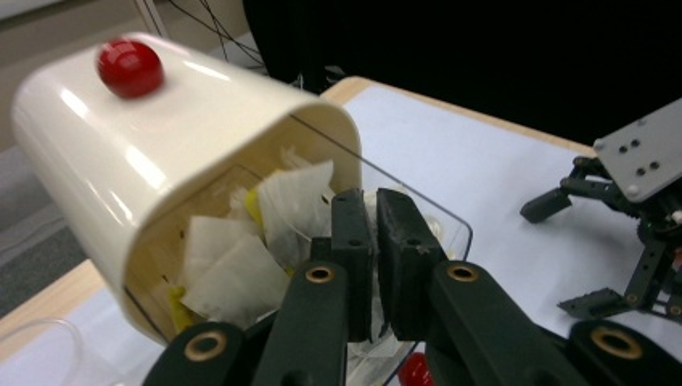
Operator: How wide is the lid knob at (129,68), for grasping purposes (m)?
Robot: Roughly 0.025 meters.
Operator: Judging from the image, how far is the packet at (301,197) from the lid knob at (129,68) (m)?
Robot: About 0.092 meters.
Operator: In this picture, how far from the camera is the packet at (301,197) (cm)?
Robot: Roughly 15.3 centimeters from the viewpoint.
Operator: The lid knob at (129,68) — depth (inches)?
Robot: I'd say 5.8 inches.
